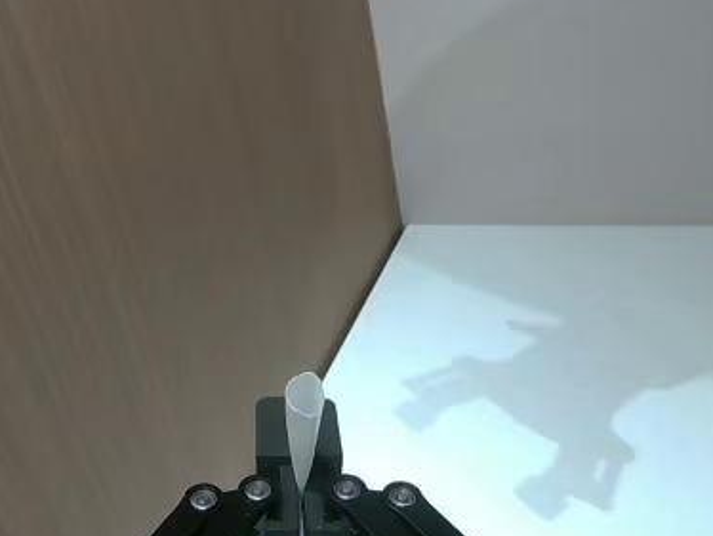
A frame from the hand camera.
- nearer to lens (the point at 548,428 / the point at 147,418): point at 147,418
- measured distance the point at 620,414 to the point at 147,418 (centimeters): 32.5
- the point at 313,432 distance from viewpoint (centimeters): 16.6
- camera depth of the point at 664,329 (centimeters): 61.5
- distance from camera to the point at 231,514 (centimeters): 15.1
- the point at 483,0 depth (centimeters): 68.4
